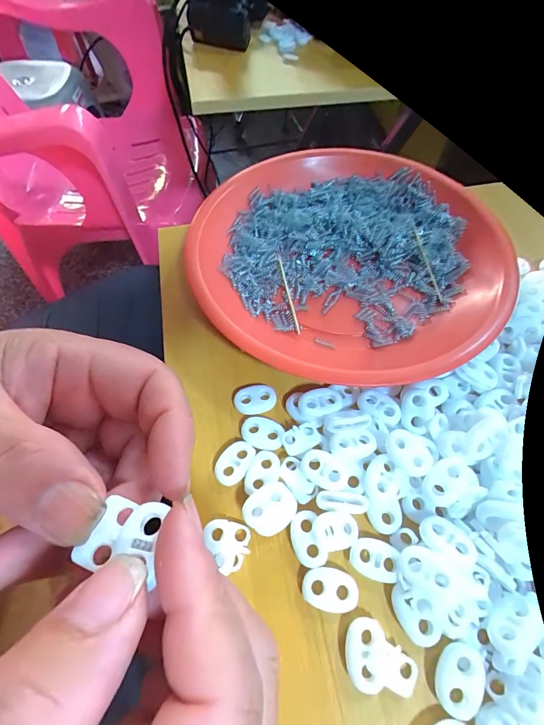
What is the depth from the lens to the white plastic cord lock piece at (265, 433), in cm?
17.7
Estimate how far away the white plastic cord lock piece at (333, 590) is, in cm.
14.5
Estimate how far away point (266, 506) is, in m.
0.152
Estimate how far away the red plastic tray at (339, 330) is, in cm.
21.6
